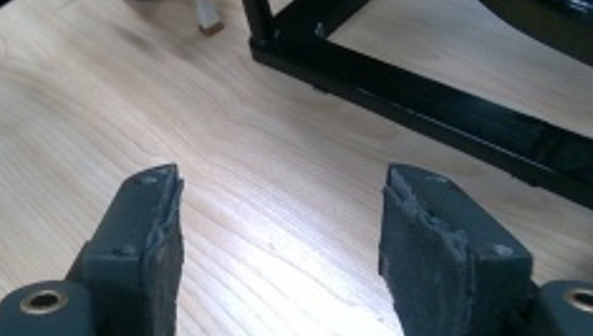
Identify whichever of the spot at pixel (468, 299) and the spot at pixel (74, 112) lies farther from the camera. Reply in plain English. Answer: I'd go with the spot at pixel (74, 112).
Does the spot at pixel (129, 117) or the spot at pixel (84, 291) sit farther from the camera? Reply in plain English. Answer: The spot at pixel (129, 117) lies farther out.
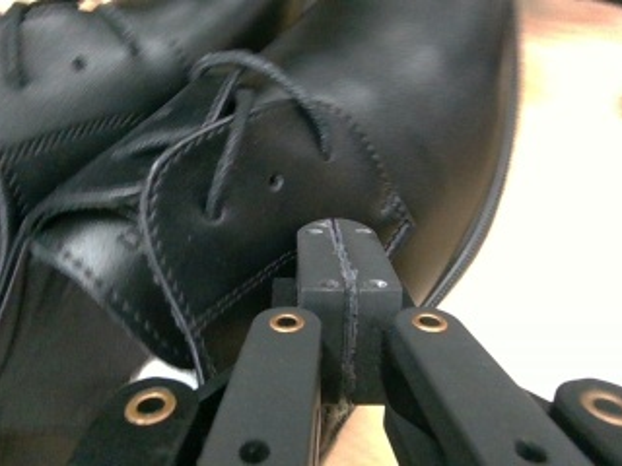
Identify whichever of the spot at pixel (597, 232) and the spot at pixel (422, 410) lies farther from the camera. Reply in plain English. Answer: I'd go with the spot at pixel (597, 232).
Does the spot at pixel (173, 212) or the spot at pixel (352, 418) sit farther from the camera? Reply in plain English. Answer: The spot at pixel (352, 418) lies farther out.
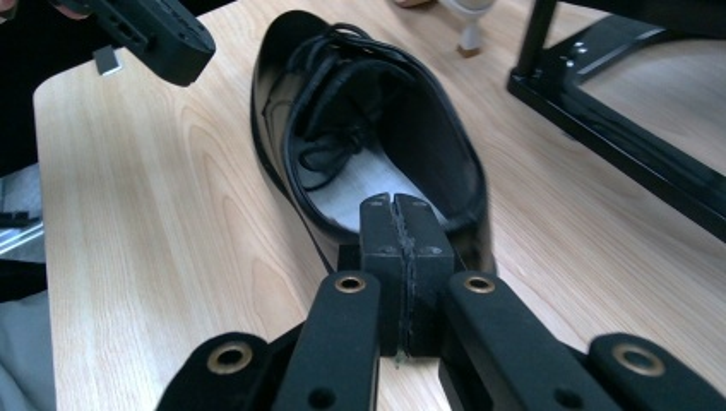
Identify whichever of the spot at pixel (160, 60) and the spot at pixel (245, 220) lies farther from the camera. Reply in plain English. Answer: I'd go with the spot at pixel (245, 220).
Does the spot at pixel (274, 218) or the spot at pixel (196, 77) sit farther from the camera? Reply in plain English. Answer: The spot at pixel (274, 218) lies farther out.
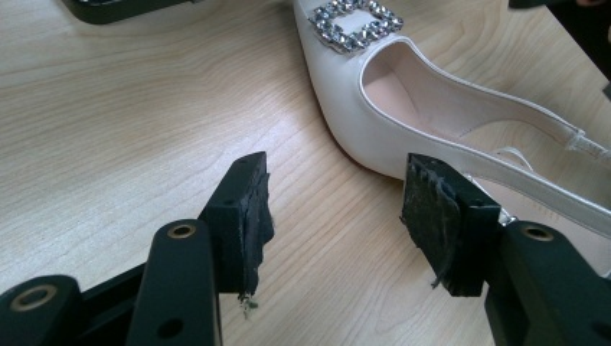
Identify whichever of the spot at pixel (131, 180) and the spot at pixel (581, 78) lies farther from the camera. Reply in plain English. Answer: I'd go with the spot at pixel (581, 78).
Does the spot at pixel (310, 300) or the spot at pixel (238, 46) sit farther from the camera? Reply in plain English. Answer: The spot at pixel (238, 46) lies farther out.
